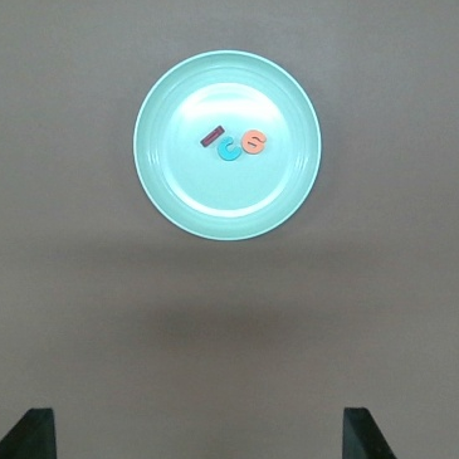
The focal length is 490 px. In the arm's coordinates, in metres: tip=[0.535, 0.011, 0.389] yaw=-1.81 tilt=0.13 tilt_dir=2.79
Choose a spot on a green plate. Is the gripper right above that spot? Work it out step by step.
Green plate: pixel (218, 198)
Where the gripper would land: (227, 216)
Gap right in the picture ≈ -0.010 m
Gap up in the picture ≈ 0.020 m
Picture right, in the arm's axes = (cos(yaw), sin(yaw)) = (cos(-1.81), sin(-1.81)) = (-0.237, -0.972)
Picture up, in the arm's axes = (-sin(yaw), cos(yaw)) = (0.972, -0.237)
Move = gap right × picture right + gap up × picture up = -0.010 × (-0.237, -0.972) + 0.020 × (0.972, -0.237) = (0.022, 0.005) m
Goal = tip + move = (0.535, 0.011) + (0.022, 0.005) = (0.557, 0.016) m
Distance to move = √(0.022² + 0.005²) = 0.023 m
Lined up (within 0.02 m)? 0.023 ≥ 0.02, so no
